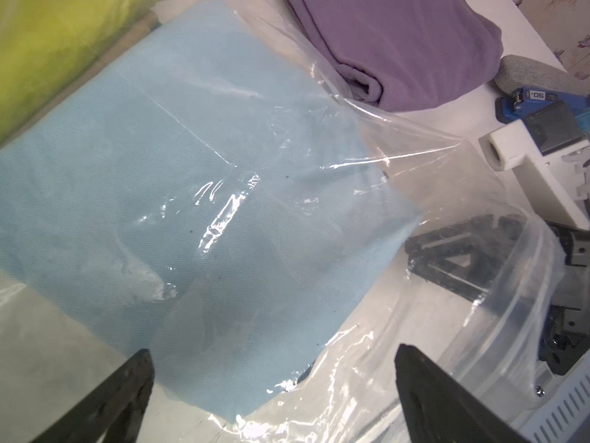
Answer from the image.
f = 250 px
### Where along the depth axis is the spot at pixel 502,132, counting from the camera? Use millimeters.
228 mm

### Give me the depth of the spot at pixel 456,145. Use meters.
0.350 m

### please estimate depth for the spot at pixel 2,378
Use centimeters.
18.2 cm

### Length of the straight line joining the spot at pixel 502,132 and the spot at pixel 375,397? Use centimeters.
25.5 cm

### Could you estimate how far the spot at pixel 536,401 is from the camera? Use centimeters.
28.6 cm

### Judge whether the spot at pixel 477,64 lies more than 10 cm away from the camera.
yes

